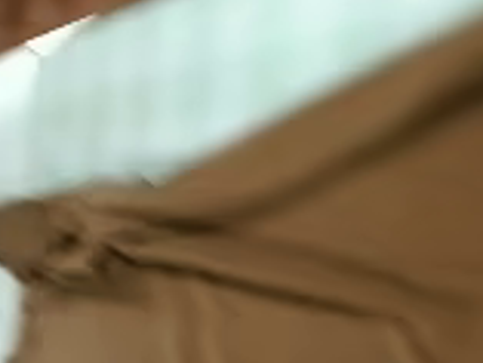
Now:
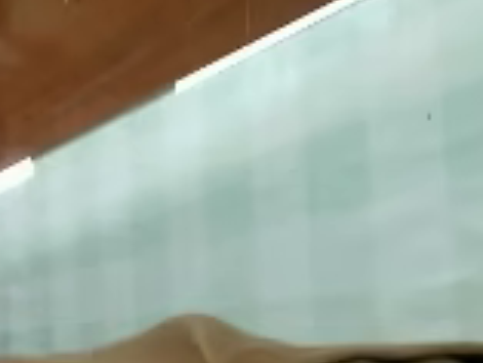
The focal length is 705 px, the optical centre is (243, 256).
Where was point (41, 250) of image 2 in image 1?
[132, 103]
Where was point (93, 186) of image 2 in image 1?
[194, 39]
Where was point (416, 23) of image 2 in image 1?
out of view
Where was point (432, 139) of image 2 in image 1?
out of view
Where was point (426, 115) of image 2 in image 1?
out of view
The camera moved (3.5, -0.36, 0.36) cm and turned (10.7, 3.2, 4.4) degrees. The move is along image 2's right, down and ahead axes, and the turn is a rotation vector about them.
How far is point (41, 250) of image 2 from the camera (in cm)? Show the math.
Same point in image 1: (132, 103)
Lens distortion: small
Corrected for the turn = (132, 103) rotated by (-10.7, -3.2, -4.4) degrees = (88, 246)
Disparity in x = 88 - 41 = 47 px
Pixels from centre = 88 - 243 = -155 px
Depth = (focal length · move right - pixels from centre · move ahead) / disparity = (705 · 3.5 - (-155) · 0.36) / 47 = (2467.5 - (-55.8)) / 47 = 2523.3 / 47 = 53.7 cm
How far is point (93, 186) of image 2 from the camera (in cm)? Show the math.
Same point in image 1: (194, 39)
Lens distortion: small
Corrected for the turn = (194, 39) rotated by (-10.7, -3.2, -4.4) degrees = (146, 182)
Disparity in x = 146 - 93 = 53 px
Pixels from centre = 146 - 243 = -97 px
Depth = (focal length · move right - pixels from centre · move ahead) / disparity = (705 · 3.5 - (-97) · 0.36) / 53 = (2467.5 - (-34.92)) / 53 = 2502.42 / 53 = 47.2 cm
